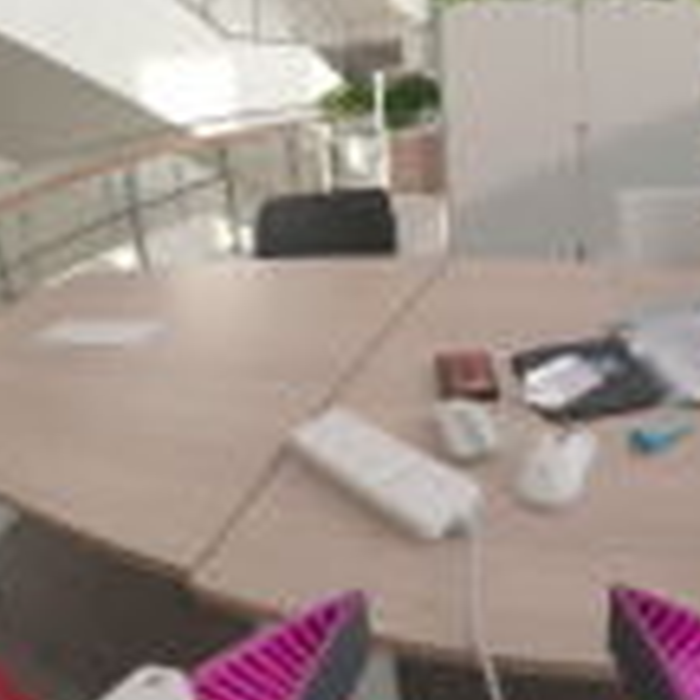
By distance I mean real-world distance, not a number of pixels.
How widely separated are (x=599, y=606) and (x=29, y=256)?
354.5 centimetres

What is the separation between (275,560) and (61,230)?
3436 millimetres

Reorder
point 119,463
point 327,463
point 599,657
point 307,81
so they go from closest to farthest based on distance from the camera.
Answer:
point 599,657 → point 327,463 → point 119,463 → point 307,81

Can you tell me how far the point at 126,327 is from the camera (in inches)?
48.54

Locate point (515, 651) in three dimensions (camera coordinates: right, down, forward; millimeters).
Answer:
(112, 224, 365)

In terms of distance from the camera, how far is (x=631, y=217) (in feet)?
3.850

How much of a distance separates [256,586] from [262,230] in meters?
1.513

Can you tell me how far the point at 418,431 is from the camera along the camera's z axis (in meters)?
0.667

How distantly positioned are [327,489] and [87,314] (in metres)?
1.099

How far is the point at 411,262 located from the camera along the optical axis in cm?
135.3

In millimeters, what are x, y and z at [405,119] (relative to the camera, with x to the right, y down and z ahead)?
(278, -1408, 3267)

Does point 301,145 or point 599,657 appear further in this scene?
point 301,145

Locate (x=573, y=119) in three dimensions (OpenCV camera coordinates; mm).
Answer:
(1166, -1298, 2773)

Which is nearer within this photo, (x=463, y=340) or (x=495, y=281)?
(x=463, y=340)

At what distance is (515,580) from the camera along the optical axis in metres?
0.431

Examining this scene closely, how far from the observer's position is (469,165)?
308.5 centimetres

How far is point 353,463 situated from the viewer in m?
0.574

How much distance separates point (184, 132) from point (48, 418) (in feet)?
11.438

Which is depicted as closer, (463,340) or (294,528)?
(294,528)

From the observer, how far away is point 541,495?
50.2 cm

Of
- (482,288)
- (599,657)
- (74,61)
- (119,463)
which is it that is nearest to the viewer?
(599,657)

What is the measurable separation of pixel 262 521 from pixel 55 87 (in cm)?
326.4

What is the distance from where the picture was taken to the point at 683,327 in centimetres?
73.3
